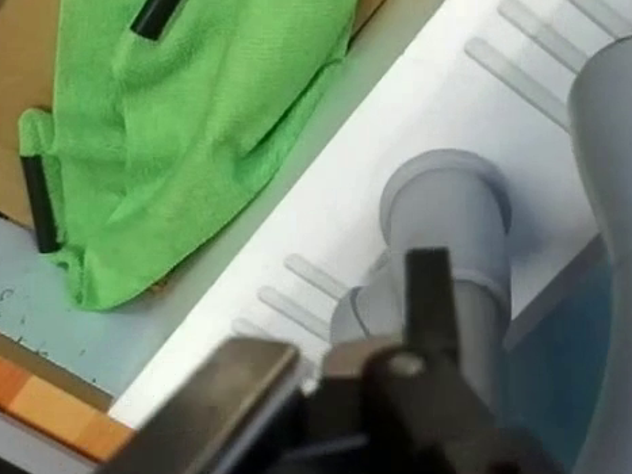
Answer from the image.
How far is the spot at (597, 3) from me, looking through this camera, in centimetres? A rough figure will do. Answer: 33 centimetres.
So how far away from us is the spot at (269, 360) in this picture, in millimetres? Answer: 124 millimetres.
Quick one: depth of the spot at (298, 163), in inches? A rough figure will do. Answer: 16 inches.
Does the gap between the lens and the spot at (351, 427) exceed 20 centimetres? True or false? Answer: False.
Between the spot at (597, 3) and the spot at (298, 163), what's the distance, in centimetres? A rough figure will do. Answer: 13 centimetres.
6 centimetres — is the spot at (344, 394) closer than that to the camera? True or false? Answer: False.
